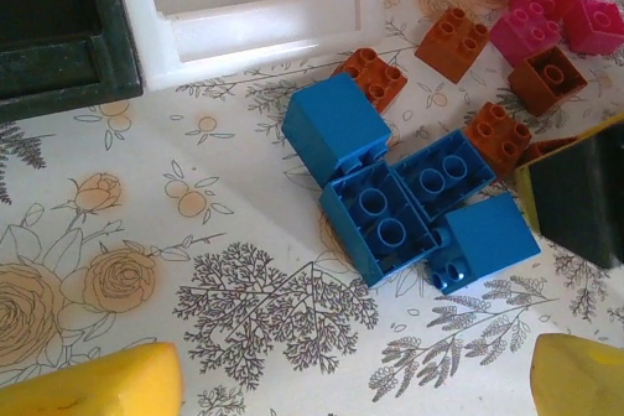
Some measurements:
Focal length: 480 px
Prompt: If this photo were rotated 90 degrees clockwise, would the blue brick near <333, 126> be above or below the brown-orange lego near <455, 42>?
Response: above

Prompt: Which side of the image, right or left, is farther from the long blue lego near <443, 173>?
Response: left

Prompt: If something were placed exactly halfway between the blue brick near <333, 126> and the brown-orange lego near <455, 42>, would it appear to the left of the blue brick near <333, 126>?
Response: no

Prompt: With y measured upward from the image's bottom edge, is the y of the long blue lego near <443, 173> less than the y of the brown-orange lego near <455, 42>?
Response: yes

